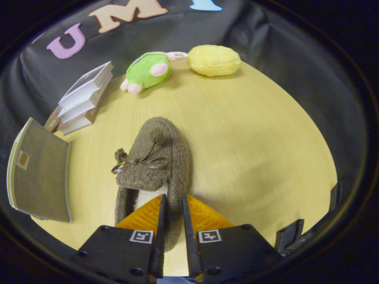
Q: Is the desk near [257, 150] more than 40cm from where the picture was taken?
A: No
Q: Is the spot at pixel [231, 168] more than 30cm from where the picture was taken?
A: No
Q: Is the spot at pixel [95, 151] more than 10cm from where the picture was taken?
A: Yes
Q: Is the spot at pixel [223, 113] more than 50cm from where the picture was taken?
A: No
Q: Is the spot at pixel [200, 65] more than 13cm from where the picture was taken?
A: Yes
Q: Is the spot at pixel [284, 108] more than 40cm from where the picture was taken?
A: No
